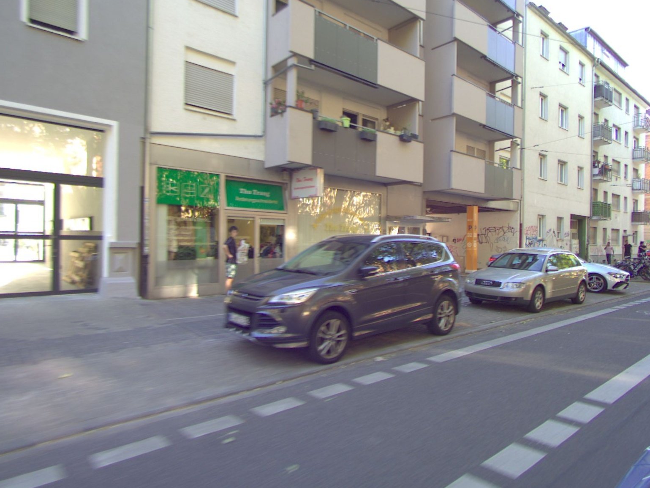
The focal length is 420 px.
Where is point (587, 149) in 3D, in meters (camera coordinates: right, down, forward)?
(17.91, -6.17, 28.68)

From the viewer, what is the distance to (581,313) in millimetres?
9651

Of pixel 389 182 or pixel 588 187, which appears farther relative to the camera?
pixel 588 187

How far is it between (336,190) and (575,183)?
68.2ft

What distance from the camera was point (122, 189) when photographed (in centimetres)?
952

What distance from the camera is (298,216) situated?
519 inches

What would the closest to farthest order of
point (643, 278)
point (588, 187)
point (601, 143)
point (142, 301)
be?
point (142, 301), point (643, 278), point (588, 187), point (601, 143)

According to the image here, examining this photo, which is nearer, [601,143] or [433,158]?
[433,158]

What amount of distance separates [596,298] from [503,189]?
719 cm

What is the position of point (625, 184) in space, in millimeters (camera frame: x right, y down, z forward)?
(25038, -4768, 34987)

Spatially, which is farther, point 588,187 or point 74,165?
point 588,187

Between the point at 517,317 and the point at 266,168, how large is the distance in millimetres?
7590

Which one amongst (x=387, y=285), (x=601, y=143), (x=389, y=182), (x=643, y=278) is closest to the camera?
(x=387, y=285)

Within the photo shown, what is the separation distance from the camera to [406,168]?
46.2 ft

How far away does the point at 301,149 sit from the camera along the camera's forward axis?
36.7 feet

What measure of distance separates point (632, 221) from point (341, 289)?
4026 cm

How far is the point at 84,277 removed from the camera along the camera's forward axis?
1171 cm

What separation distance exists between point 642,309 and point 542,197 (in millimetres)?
15276

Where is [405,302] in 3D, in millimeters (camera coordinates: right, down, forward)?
(1249, 875, 6505)

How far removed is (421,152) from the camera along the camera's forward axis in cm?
1457

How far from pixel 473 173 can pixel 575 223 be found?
55.4ft

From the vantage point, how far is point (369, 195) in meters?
15.3

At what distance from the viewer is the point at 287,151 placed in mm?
10897
